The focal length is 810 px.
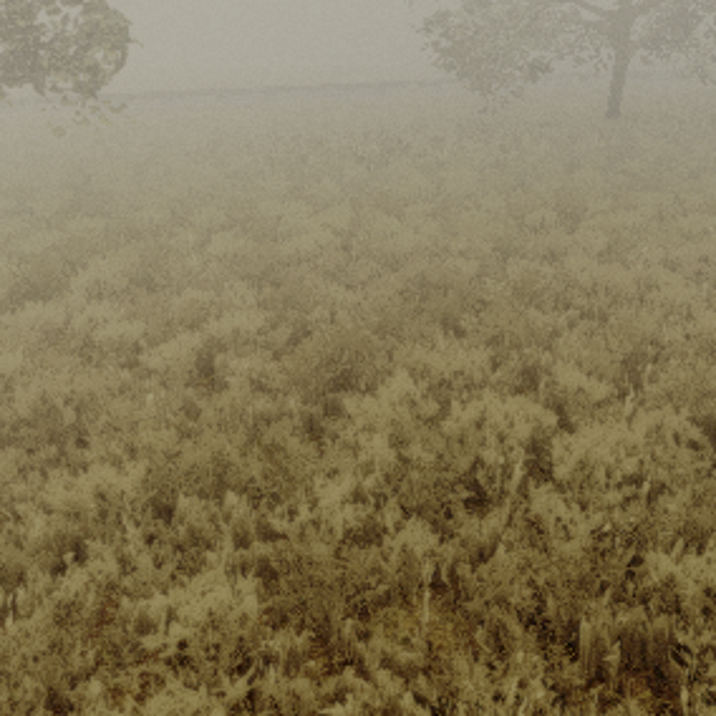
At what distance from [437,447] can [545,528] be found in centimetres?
92

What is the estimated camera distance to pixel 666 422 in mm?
6456

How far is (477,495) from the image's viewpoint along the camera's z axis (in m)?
6.32

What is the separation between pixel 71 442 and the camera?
6308 mm

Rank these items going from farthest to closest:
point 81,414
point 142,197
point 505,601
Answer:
point 142,197 > point 81,414 > point 505,601

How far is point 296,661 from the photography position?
15.5 feet

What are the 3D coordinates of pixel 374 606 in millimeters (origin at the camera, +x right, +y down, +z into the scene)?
(97, 1507, 5235)

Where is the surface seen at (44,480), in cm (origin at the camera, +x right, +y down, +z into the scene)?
(-252, 94, 660)

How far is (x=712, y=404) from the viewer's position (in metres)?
6.90

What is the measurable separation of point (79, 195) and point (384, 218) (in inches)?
225

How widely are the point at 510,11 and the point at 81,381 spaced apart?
802 inches

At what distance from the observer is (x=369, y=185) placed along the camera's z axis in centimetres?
1611

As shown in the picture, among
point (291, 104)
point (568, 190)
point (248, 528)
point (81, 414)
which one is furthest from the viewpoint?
point (291, 104)

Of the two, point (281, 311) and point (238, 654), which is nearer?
point (238, 654)

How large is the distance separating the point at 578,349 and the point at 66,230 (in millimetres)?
8290

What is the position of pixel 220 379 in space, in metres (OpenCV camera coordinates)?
(-1.34, 0.17, 7.89)

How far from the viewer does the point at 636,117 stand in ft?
79.3

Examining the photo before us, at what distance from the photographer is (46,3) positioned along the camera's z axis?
12.8 metres

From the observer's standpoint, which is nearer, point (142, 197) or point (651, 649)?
point (651, 649)

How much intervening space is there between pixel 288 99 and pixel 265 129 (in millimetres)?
9665

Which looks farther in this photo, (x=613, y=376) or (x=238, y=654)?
(x=613, y=376)

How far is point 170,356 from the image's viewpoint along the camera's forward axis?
296 inches

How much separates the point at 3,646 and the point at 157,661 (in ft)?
2.72
